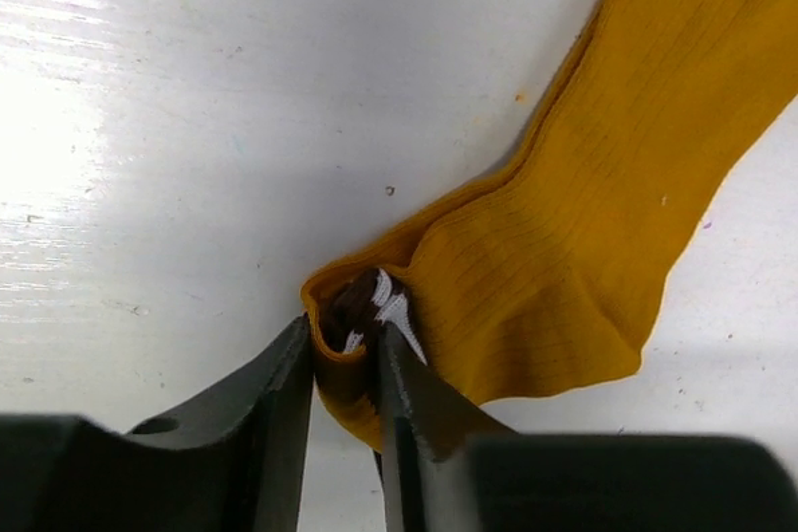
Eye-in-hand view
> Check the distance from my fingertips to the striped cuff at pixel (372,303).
0.011 m.
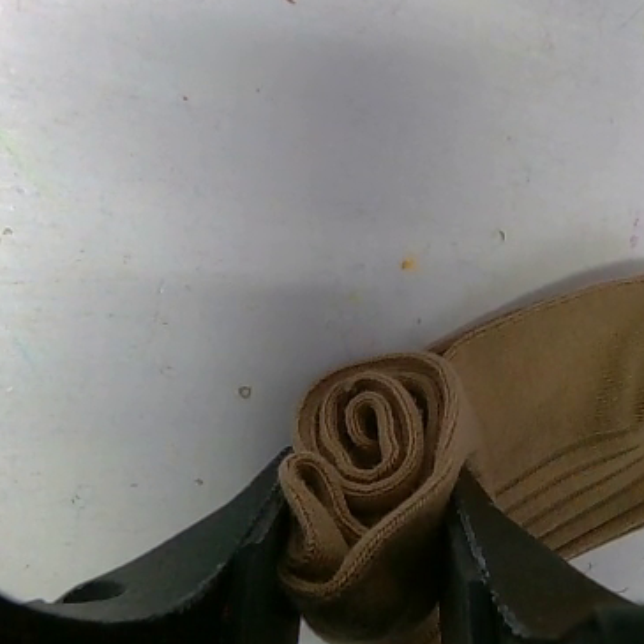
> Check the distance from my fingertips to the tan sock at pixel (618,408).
0.065 m.
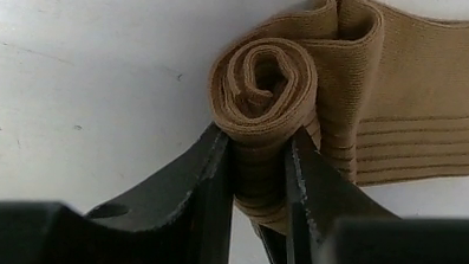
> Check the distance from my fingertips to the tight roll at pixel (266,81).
0.015 m.
